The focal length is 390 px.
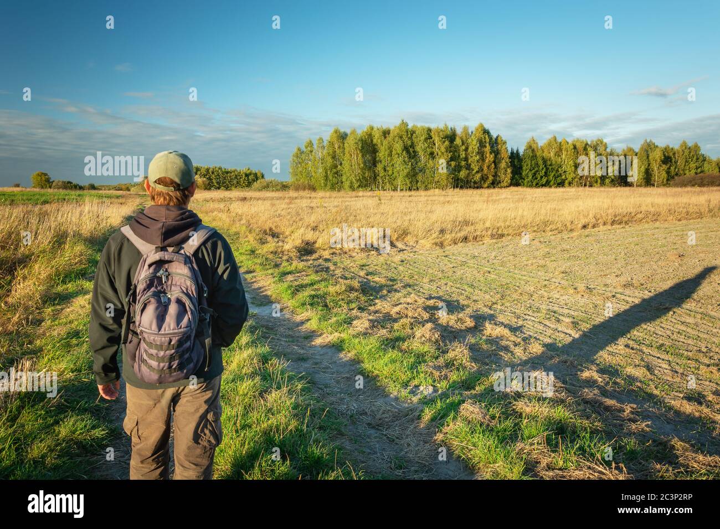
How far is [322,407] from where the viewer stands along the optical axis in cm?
417

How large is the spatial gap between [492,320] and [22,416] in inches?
255

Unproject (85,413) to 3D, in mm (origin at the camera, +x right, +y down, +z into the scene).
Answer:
(-2710, 1471, 3857)

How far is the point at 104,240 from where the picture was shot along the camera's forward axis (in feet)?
48.1

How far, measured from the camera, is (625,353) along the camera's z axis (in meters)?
5.75

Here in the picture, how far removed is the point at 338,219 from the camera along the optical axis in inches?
704

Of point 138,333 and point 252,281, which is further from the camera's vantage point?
point 252,281

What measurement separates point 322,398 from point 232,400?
3.22 feet

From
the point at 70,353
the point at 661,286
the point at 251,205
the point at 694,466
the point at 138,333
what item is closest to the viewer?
the point at 138,333

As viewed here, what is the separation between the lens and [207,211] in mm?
25688

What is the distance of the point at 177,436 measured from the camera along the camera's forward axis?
7.36 feet

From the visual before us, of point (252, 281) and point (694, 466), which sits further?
point (252, 281)

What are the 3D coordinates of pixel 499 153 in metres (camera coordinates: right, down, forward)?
(22.55, -18.00, 63.12)

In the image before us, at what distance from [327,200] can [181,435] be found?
3414 cm

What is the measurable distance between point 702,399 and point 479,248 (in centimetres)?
962

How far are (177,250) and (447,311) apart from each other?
606 centimetres

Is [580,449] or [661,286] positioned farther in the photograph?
[661,286]

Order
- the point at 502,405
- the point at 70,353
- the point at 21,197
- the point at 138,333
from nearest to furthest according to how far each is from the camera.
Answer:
the point at 138,333
the point at 502,405
the point at 70,353
the point at 21,197

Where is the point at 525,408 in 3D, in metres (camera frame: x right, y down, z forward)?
(1.65, 1.43, 3.90)

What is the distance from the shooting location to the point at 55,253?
9828 mm

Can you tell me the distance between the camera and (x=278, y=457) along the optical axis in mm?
3143

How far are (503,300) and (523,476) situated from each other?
18.0 feet

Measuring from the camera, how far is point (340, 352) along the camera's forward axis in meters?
5.74
